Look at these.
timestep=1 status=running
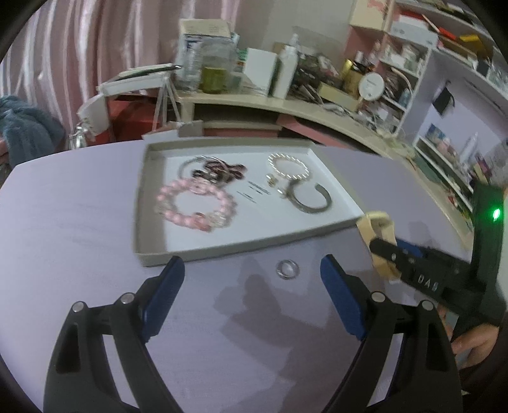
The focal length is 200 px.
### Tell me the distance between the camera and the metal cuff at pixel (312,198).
28.1 centimeters

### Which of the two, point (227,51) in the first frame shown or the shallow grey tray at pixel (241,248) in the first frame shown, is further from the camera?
point (227,51) in the first frame shown

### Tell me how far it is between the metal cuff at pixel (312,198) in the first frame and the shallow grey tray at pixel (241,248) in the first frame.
14.7 centimeters

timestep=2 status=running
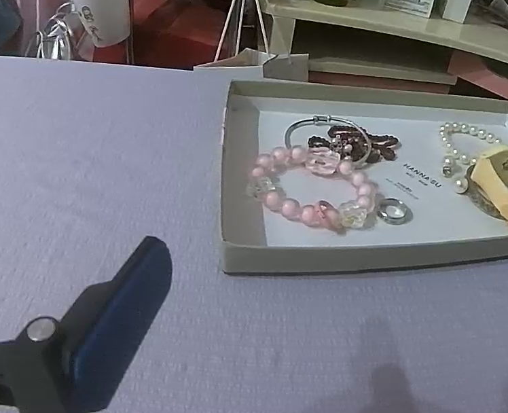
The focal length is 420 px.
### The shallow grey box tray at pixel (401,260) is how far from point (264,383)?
10.7 centimeters

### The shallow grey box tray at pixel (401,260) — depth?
23.4 centimeters

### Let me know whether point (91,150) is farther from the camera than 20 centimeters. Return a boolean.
true

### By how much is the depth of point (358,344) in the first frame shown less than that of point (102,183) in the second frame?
14.4 centimeters

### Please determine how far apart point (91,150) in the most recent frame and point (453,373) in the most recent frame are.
29.2 centimeters

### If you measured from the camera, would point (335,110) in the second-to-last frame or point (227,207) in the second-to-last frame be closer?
point (227,207) in the second-to-last frame

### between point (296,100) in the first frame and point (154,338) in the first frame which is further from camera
point (296,100) in the first frame

